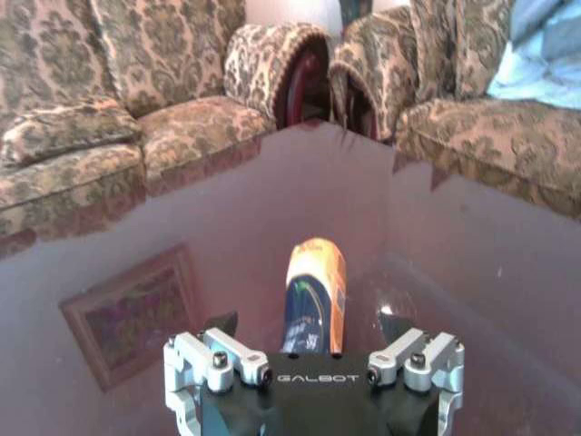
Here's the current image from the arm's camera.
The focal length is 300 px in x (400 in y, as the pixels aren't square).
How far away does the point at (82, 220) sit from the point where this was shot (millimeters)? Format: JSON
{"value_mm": 635}
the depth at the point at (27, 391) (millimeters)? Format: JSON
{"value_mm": 340}
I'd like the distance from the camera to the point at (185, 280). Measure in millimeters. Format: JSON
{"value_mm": 457}
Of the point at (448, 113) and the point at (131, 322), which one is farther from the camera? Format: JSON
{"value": "point at (448, 113)"}
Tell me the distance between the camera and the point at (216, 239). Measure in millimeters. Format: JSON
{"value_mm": 522}
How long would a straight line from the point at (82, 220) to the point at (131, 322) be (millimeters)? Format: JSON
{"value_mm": 344}
